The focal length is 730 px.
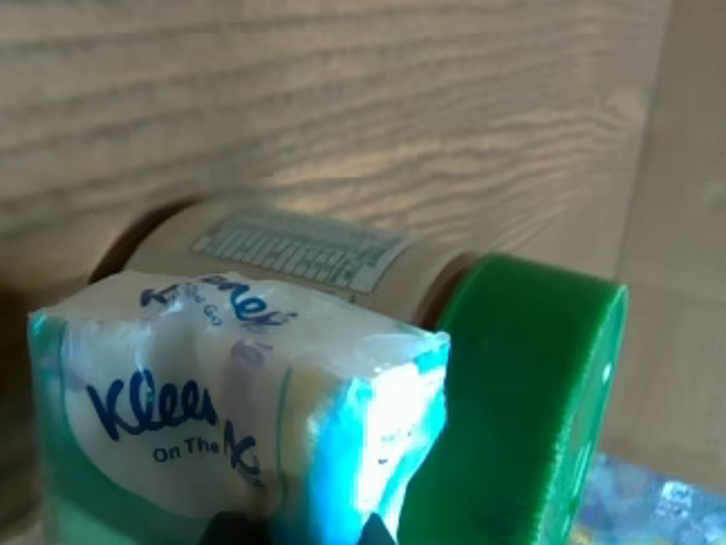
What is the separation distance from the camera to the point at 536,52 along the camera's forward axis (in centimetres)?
36.7

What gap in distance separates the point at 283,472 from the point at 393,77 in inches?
6.71

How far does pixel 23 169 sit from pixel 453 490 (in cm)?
8.3

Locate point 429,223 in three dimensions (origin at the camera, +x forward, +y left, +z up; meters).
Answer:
(0.288, -0.024, 0.019)

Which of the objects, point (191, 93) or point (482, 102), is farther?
point (482, 102)

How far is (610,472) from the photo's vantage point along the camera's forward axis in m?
0.871

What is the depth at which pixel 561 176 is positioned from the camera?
48.3cm

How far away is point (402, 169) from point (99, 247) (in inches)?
5.43

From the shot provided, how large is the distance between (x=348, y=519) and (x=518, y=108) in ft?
1.010

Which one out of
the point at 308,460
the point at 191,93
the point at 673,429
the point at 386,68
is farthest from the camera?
the point at 673,429

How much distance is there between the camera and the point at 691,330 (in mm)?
781

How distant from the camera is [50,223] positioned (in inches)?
4.72

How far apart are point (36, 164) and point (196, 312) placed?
0.147 feet

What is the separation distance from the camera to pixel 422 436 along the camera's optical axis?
96 mm

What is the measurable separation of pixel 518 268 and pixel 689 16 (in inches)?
27.31

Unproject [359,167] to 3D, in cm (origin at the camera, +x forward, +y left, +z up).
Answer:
(22.2, 0.2, 3.2)

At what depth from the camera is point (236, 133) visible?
0.163m

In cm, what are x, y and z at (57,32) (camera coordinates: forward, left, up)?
(11.3, 4.9, 3.9)

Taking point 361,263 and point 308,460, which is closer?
point 308,460

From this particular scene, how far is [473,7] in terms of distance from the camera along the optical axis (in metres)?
0.278

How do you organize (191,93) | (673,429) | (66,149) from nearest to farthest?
(66,149) < (191,93) < (673,429)

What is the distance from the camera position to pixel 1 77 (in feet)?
0.347

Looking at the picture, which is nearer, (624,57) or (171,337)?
(171,337)
